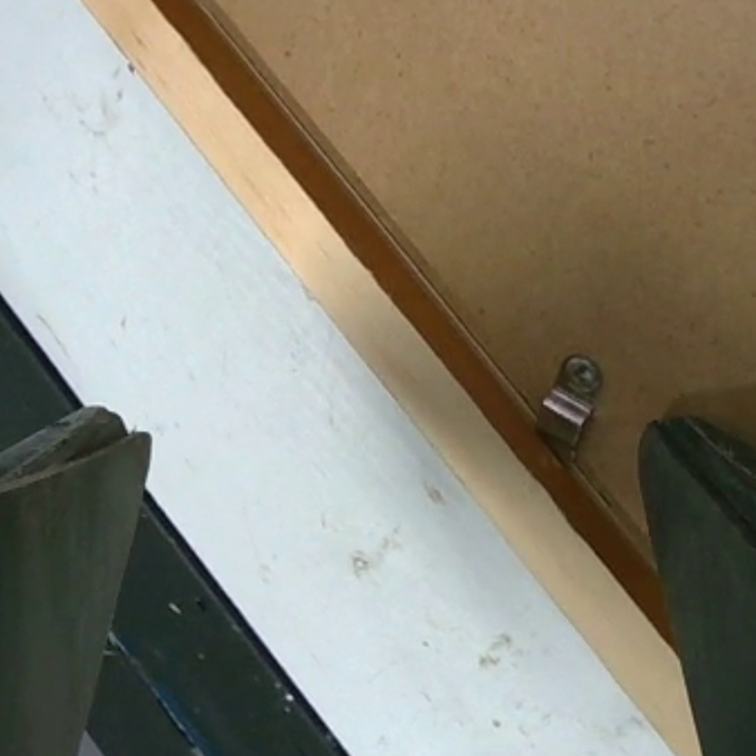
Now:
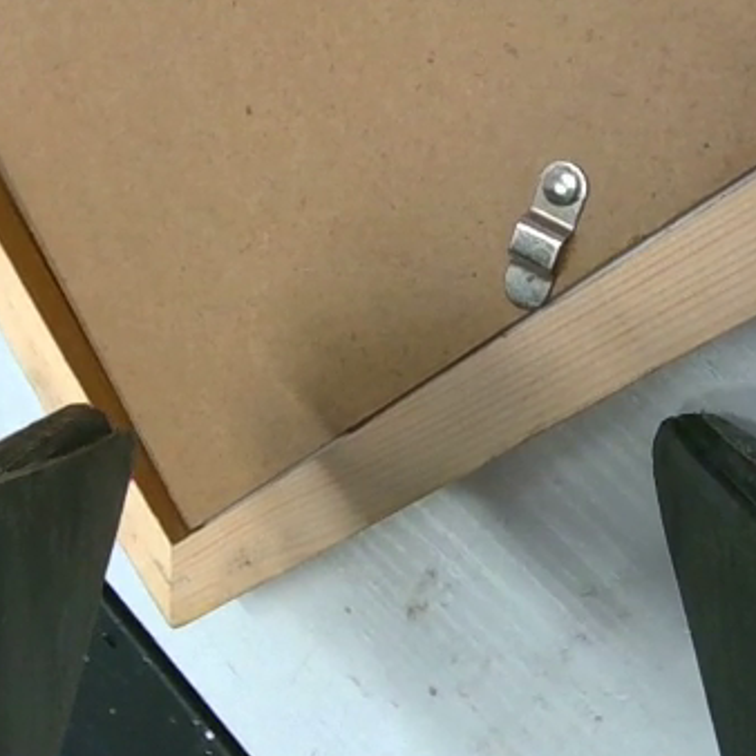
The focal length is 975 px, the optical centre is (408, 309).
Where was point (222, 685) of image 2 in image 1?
[303, 665]
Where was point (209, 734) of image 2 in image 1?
[288, 697]
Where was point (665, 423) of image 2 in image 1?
on the gripper
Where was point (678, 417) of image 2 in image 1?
on the gripper
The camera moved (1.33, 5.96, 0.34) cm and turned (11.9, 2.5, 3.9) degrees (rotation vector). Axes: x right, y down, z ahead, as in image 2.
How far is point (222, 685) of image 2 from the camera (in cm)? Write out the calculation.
In image 1: (303, 665)
Lens distortion: small
With the camera's turn undone = (303, 665) rotated by (-11.9, -2.5, -3.9) degrees = (281, 929)
Disparity in y = 929 - 685 = 244 px
Pixels from centre = 929 - 309 = 620 px
Depth = (focal length · move down - pixels from centre · move ahead) / disparity = (975 · 5.96 - 620 · 0.34) / 244 = (5811 - 210.8) / 244 = 5600.2 / 244 = 23.0 cm
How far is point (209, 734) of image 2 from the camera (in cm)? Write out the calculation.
In image 1: (288, 697)
Lens distortion: small
With the camera's turn undone = (288, 697) rotated by (-11.9, -2.5, -3.9) degrees = (265, 970)
Disparity in y = 970 - 734 = 236 px
Pixels from centre = 970 - 309 = 661 px
Depth = (focal length · move down - pixels from centre · move ahead) / disparity = (975 · 5.96 - 661 · 0.34) / 236 = (5811 - 224.74) / 236 = 5586.26 / 236 = 23.7 cm
